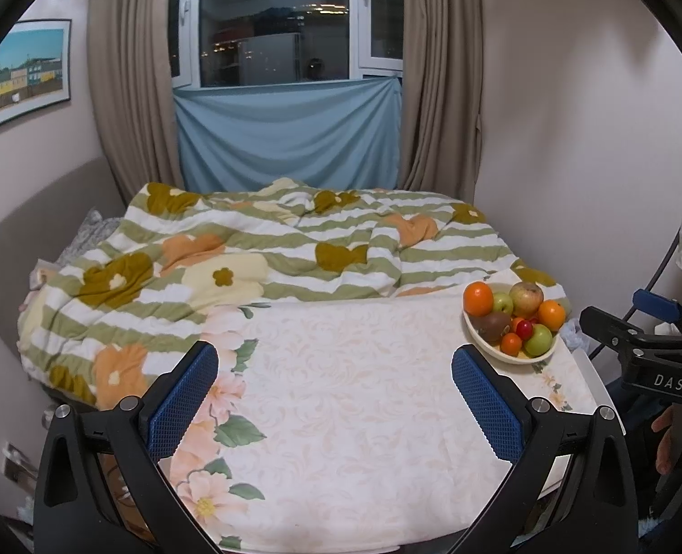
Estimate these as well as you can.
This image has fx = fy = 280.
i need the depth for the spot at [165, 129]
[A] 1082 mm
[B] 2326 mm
[A]

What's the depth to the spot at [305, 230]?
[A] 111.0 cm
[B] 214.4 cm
[A]

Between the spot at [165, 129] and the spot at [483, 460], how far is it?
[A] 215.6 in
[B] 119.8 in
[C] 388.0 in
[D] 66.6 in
[D]

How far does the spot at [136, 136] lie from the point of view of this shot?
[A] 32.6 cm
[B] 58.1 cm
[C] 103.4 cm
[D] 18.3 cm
[C]

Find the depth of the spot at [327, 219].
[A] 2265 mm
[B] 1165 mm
[B]

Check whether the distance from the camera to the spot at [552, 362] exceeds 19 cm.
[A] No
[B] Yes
[B]

